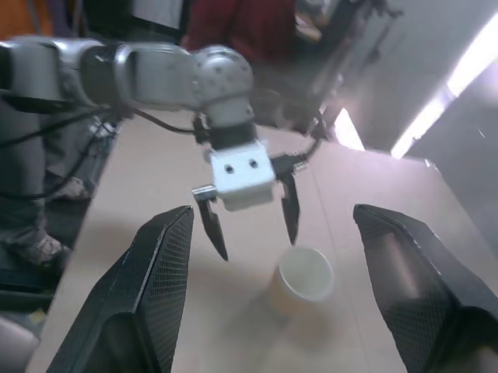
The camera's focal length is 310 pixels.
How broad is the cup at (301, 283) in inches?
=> About 3.6 inches
